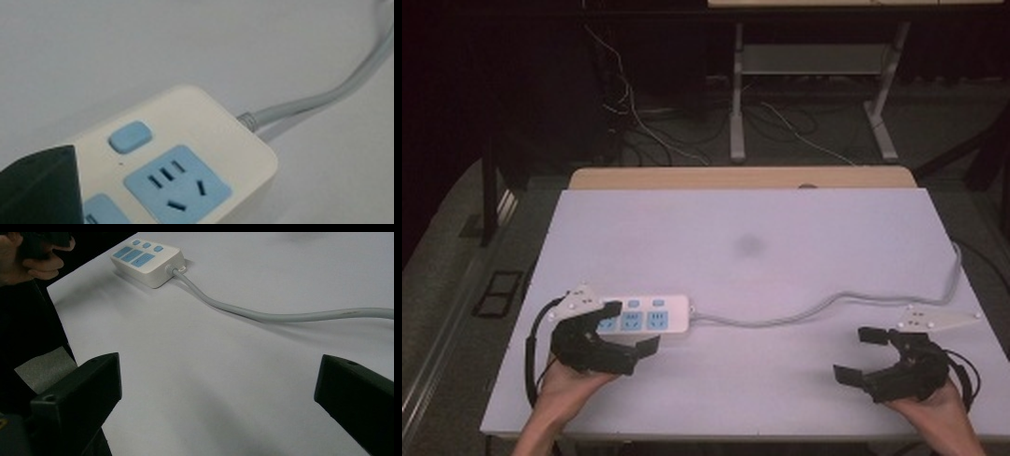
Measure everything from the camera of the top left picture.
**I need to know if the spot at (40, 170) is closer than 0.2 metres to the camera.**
Yes.

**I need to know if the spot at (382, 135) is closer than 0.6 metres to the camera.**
Yes.

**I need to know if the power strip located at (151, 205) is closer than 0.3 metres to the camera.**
Yes.

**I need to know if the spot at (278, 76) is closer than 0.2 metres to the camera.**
No.

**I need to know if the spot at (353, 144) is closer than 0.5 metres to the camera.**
Yes.

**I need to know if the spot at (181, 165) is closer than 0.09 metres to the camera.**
No.

